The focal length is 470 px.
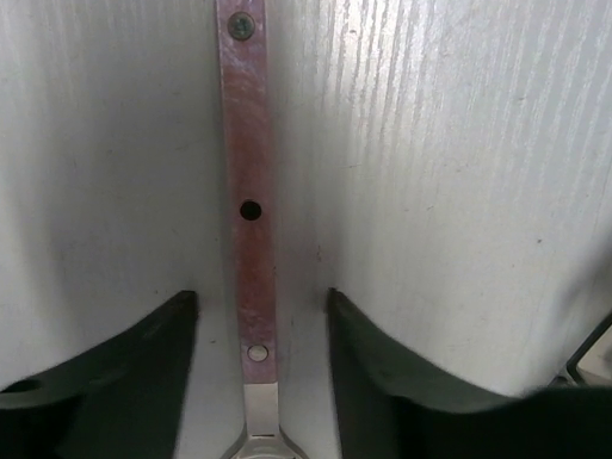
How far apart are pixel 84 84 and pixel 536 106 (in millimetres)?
121

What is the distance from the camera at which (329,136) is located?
0.130 m

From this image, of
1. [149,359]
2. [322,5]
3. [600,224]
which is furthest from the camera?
[600,224]

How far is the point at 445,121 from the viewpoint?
13.0 cm

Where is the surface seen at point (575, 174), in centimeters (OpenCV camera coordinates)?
(7.7, -1.6, 13.8)

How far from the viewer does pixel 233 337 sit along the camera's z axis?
152 millimetres

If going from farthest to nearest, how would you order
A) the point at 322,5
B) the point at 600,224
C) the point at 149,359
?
the point at 600,224 > the point at 322,5 > the point at 149,359

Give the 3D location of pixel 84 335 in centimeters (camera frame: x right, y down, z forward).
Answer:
(-7.3, 3.5, 14.8)

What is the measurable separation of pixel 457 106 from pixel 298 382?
10.1 cm

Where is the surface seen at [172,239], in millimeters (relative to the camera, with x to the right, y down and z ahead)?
(-40, 3, 138)

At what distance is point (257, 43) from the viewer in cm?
11.5

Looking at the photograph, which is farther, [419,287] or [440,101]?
[419,287]

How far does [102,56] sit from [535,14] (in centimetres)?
11.0

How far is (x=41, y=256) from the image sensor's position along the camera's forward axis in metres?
0.137

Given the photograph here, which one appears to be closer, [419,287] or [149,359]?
[149,359]

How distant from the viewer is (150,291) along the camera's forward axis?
144mm

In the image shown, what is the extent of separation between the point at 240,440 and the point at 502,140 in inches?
5.30

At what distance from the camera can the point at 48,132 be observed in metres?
0.124

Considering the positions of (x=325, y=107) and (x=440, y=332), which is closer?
(x=325, y=107)

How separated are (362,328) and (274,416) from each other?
69mm

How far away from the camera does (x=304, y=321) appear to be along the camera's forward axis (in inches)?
5.95

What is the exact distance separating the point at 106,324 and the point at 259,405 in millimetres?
58

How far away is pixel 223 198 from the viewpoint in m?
0.134
